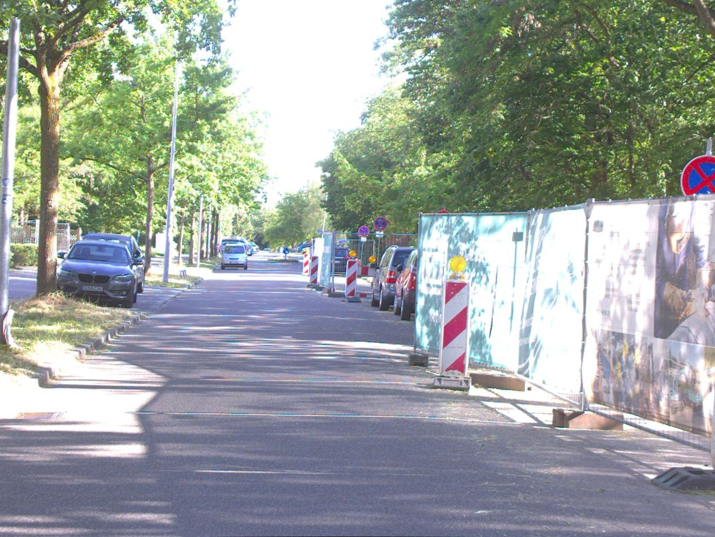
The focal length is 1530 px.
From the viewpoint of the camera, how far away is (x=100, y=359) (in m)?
19.8

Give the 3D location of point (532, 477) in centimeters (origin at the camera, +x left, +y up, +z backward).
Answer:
(-119, -141, -1045)

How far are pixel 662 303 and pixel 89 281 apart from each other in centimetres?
2289

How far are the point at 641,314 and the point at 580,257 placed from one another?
1974 mm

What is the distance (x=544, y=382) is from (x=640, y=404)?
3.62 metres

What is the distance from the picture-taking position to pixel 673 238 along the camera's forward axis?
468 inches

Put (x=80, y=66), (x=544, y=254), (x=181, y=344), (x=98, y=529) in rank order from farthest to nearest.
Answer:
(x=80, y=66) > (x=181, y=344) > (x=544, y=254) > (x=98, y=529)

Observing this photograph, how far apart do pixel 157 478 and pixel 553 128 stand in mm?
25554

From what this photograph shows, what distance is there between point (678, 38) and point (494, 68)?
4061 mm

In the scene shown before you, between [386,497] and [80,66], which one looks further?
[80,66]

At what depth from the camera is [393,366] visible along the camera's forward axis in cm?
1958

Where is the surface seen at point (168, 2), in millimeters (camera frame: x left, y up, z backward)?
(3820, 5333, -30871)

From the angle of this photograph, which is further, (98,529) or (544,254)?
(544,254)

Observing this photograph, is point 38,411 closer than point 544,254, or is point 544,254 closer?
point 38,411

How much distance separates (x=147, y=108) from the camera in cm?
5694

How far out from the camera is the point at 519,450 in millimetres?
11945

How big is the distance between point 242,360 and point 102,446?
8.86m

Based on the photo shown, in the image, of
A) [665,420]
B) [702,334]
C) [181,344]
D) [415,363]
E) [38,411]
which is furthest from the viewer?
[181,344]

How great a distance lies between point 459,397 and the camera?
16.2m

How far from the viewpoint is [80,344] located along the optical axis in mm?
20202

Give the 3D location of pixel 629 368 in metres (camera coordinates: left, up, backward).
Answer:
(-2.26, -0.82, -12.76)

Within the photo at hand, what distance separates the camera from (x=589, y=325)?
1385 cm

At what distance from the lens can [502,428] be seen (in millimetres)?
13214
